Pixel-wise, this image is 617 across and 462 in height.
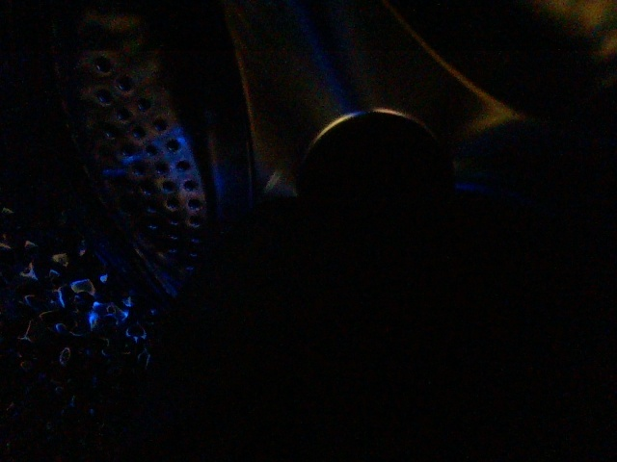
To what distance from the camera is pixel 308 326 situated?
85mm

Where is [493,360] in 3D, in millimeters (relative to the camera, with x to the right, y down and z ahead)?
(34, 23, 70)

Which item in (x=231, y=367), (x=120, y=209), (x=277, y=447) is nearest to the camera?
(x=277, y=447)

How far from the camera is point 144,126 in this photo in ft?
0.889

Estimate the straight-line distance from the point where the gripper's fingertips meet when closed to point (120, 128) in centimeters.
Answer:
24.3

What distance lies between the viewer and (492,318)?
80 mm

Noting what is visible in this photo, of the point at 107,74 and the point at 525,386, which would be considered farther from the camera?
the point at 107,74

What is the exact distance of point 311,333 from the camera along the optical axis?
8.3 centimetres

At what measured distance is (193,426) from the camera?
7.5 centimetres

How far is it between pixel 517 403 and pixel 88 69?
29.1 centimetres

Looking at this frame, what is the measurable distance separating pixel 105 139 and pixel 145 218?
6.4 centimetres

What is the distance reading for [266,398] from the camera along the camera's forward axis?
0.074 m

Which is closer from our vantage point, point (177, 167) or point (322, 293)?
point (322, 293)

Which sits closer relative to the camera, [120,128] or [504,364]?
[504,364]

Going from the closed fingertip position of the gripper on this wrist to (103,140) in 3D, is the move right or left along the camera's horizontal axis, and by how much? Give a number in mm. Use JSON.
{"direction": "left", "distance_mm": 159}

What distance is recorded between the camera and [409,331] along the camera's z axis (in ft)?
0.262

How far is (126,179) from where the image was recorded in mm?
288

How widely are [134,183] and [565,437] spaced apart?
0.295 metres

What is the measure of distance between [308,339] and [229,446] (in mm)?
25

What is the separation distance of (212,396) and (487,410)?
0.168ft

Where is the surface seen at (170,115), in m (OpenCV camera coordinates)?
(-0.095, -0.084, 0.265)

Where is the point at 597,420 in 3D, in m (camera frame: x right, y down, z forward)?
(0.044, 0.028, 0.058)

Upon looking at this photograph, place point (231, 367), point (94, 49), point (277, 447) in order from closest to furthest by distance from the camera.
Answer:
point (277, 447), point (231, 367), point (94, 49)

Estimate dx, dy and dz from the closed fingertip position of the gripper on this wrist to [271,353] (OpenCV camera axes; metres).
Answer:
(-0.018, 0.006, -0.022)

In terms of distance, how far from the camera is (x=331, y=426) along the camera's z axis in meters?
0.068

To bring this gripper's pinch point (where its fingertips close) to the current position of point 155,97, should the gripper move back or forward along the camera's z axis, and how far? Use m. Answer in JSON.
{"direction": "forward", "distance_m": 0.158}

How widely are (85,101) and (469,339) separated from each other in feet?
0.937
